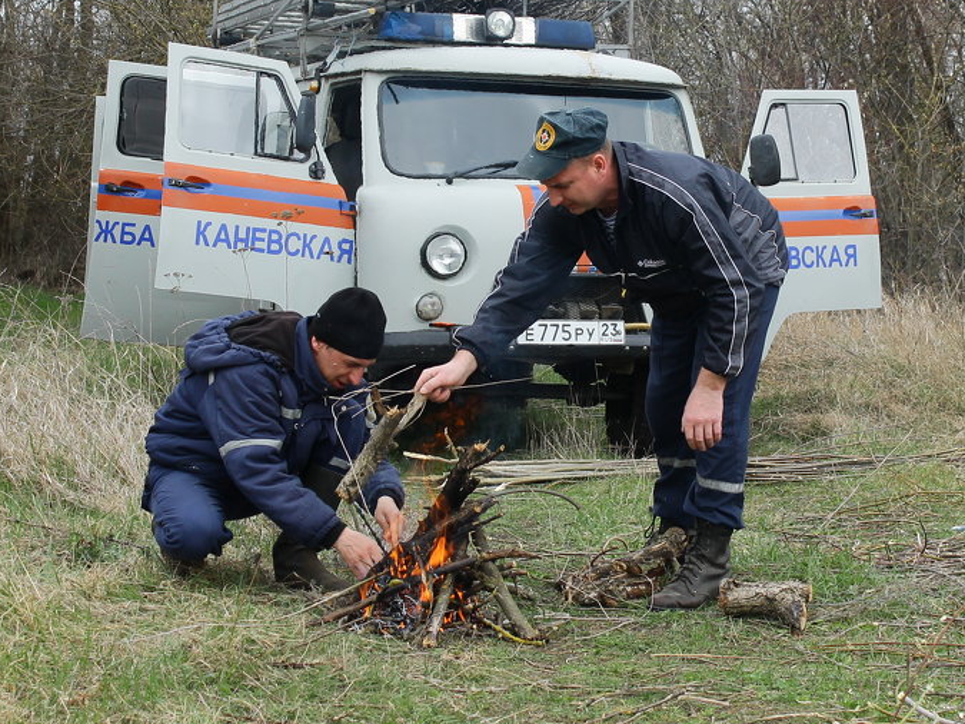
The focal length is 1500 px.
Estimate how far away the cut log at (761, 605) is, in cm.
444.1
